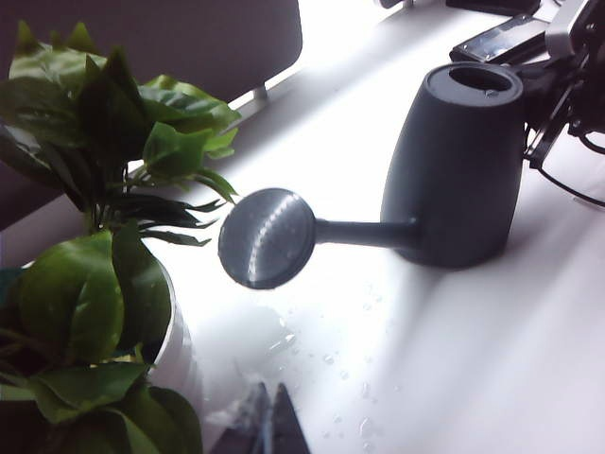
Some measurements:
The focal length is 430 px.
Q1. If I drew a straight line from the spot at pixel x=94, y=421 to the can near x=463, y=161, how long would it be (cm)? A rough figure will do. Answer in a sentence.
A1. Measured point to point, the spot at pixel x=94, y=421 and the can near x=463, y=161 are 32 centimeters apart.

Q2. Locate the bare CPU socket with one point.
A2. I don't see any bare CPU socket in this image.

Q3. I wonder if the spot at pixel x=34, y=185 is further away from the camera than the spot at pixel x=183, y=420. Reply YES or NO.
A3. YES

